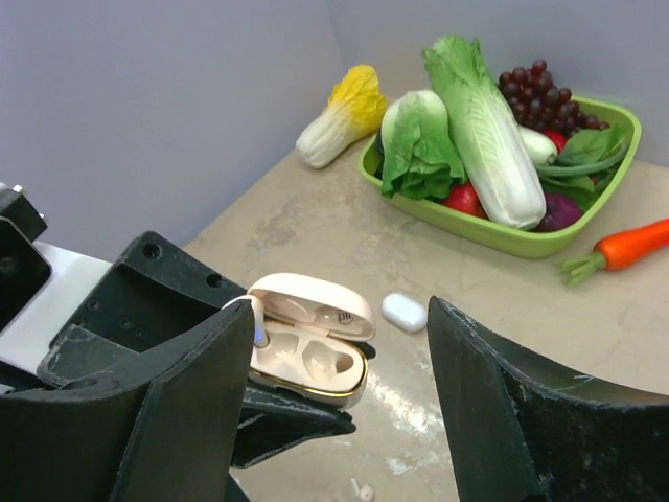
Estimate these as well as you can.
Find the real distance, not the image one, between the spot at pixel <633, 45> and the spot at pixel <425, 446>. (Unit: inches) Reply in plain English.
21.9 inches or so.
Nearer to camera: the spot at pixel <428, 372>, or the spot at pixel <584, 127>? Reply in plain English.
It looks like the spot at pixel <428, 372> is nearer.
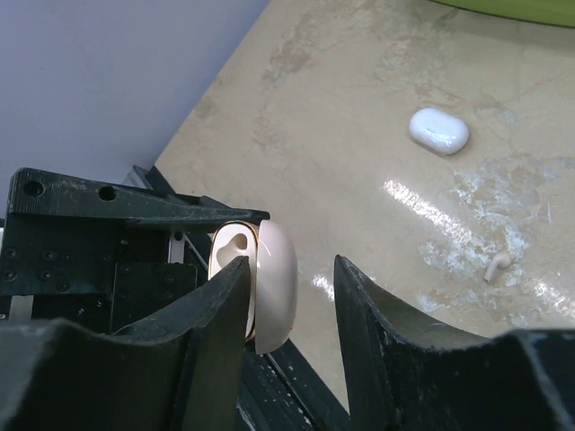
Find the real distance, not the image one, between the spot at pixel <413, 151> and the spot at pixel <459, 92>. (Unit: inches) Reply in plain English.
3.3 inches or so.
Nearer to camera: the spot at pixel <161, 142>, or the spot at pixel <257, 170>? Reply in plain English.
It looks like the spot at pixel <257, 170> is nearer.
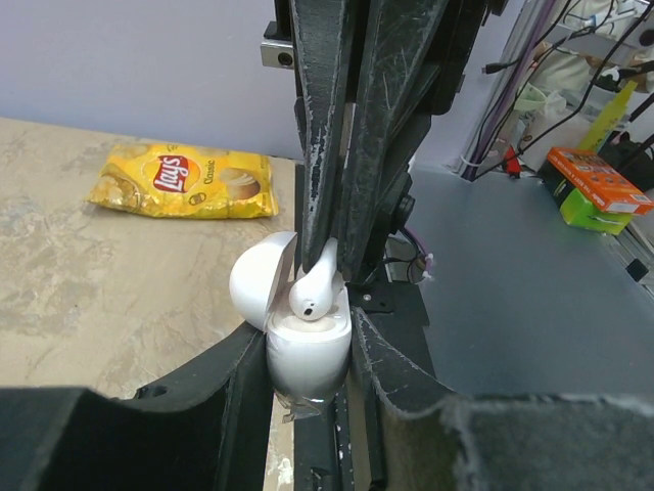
Find the real distance, not the image one, between the spot at pixel <75, 247> and the spot at pixel <596, 227>. (Unit: inches) Reply in plain English.
32.6 inches or so.
Nearer to camera: the spot at pixel <75, 247>, or the spot at pixel <345, 235>? Reply in plain English.
It looks like the spot at pixel <345, 235> is nearer.
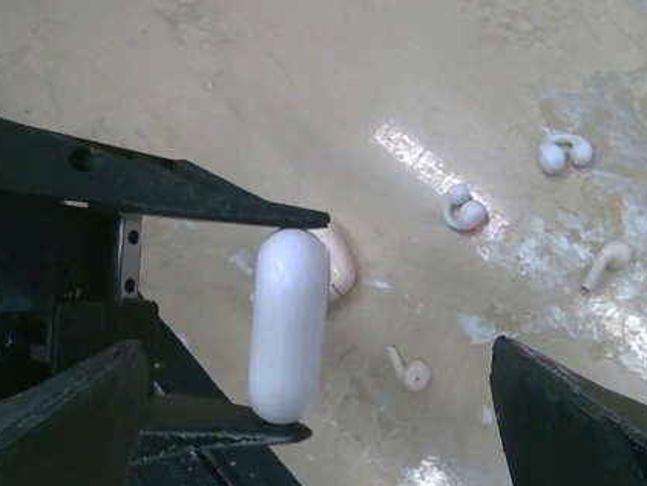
Find the real distance, not the image one, between the spot at pixel <201, 391> and the spot at pixel <480, 437>. (Unit: inches) Reply in plain English.
7.2 inches or so.
